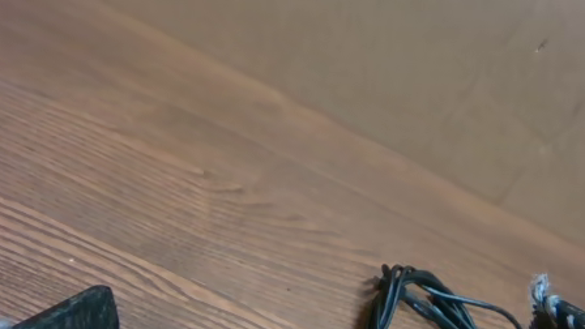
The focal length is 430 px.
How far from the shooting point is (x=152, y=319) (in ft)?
0.870

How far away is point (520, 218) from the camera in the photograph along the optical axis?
622 mm

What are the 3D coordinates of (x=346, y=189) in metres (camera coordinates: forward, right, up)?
(0.480, 0.062, -0.029)

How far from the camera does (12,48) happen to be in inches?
16.76

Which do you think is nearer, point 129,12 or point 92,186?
point 92,186

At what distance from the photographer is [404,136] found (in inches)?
24.07

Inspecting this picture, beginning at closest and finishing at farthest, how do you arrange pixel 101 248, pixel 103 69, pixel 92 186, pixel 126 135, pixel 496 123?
pixel 101 248
pixel 92 186
pixel 126 135
pixel 103 69
pixel 496 123

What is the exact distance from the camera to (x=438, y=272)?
0.425 metres

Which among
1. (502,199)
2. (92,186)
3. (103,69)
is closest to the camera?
(92,186)

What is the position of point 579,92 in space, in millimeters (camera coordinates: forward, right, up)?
(540, 390, 99)

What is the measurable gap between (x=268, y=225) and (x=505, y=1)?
0.408 m

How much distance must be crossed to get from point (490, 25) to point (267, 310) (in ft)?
1.473

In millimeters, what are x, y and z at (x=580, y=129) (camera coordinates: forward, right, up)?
(563, 408, 49)

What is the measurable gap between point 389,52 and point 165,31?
0.310m

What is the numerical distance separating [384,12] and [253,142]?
0.244 metres

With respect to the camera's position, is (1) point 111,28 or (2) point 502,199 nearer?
(1) point 111,28

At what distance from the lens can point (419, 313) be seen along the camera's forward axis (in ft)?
1.192

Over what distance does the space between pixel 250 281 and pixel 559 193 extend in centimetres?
53.0

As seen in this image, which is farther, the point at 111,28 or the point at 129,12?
the point at 129,12

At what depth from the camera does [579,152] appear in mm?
577

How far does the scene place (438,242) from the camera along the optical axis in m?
0.471

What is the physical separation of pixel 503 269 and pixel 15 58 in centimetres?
56.0

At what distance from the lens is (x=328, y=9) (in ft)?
1.802
